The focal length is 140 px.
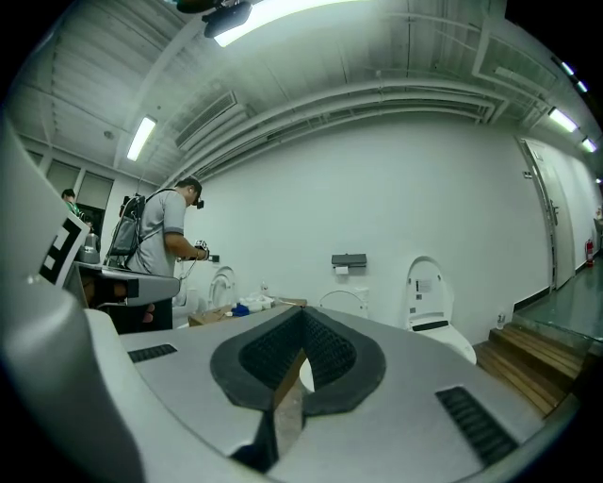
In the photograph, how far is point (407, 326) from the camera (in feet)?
2.542

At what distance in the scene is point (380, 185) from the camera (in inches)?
45.75

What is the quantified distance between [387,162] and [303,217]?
982 millimetres

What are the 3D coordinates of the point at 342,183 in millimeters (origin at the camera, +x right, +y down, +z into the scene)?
(378, -513, 1295)

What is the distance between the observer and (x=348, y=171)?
1.289 m

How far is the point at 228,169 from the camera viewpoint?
79.14 inches

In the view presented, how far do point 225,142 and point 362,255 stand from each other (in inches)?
87.05

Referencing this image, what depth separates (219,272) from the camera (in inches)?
55.05

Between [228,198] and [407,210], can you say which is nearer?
[407,210]

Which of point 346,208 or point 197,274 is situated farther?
point 197,274

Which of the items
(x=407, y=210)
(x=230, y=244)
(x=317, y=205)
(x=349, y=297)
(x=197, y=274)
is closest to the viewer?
(x=349, y=297)

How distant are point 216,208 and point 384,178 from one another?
224.4cm

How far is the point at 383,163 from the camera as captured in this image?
3.832 feet

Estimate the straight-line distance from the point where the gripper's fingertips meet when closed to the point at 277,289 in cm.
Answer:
140.8

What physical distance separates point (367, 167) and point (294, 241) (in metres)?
1.017

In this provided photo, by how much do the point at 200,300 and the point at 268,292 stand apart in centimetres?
139.9

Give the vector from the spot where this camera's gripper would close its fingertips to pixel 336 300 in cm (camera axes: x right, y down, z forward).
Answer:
(23.7, 38.0, 80.4)

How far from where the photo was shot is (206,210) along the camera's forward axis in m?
2.071

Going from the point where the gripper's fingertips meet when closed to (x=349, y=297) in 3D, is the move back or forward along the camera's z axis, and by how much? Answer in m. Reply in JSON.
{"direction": "forward", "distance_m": 0.777}

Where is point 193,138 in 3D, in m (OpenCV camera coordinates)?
(-1.522, -1.373, 1.451)

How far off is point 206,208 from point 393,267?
2656 millimetres

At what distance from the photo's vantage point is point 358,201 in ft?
3.999

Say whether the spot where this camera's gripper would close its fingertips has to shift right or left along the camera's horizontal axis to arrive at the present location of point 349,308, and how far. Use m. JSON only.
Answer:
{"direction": "right", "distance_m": 0.312}

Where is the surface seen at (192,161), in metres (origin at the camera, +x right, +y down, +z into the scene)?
(-1.722, -1.172, 1.741)

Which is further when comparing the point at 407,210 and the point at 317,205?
the point at 317,205

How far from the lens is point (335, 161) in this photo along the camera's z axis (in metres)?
1.350

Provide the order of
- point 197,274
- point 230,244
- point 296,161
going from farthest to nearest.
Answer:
point 197,274 > point 230,244 > point 296,161
